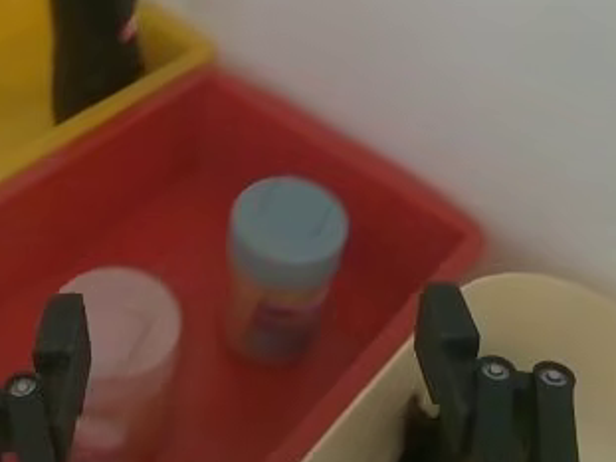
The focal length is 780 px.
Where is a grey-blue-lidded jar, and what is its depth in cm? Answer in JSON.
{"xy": [290, 227], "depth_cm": 32.5}
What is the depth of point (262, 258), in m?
0.316
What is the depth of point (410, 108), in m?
0.373
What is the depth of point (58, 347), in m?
0.157
